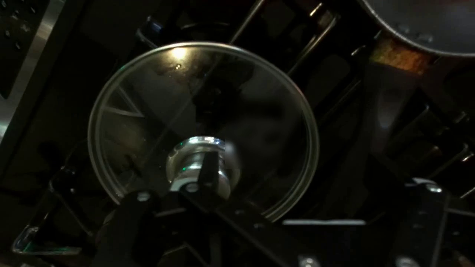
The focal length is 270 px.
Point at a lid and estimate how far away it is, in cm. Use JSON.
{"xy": [198, 95], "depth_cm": 22.0}
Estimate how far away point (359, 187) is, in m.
0.20
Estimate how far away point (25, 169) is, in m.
0.31
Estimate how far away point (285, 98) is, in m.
0.22
